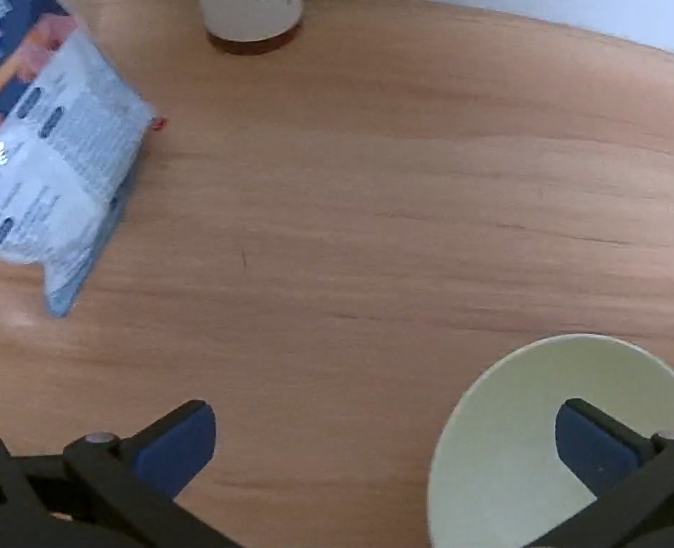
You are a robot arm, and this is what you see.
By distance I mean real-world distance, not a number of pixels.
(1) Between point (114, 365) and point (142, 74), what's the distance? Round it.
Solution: 19 cm
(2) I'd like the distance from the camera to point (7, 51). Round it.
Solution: 20 cm
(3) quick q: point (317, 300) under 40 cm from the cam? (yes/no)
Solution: yes
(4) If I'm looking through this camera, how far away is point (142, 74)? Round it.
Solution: 32 cm
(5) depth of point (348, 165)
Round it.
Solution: 28 cm
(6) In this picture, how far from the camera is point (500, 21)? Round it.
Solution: 34 cm
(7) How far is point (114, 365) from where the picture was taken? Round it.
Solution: 24 cm
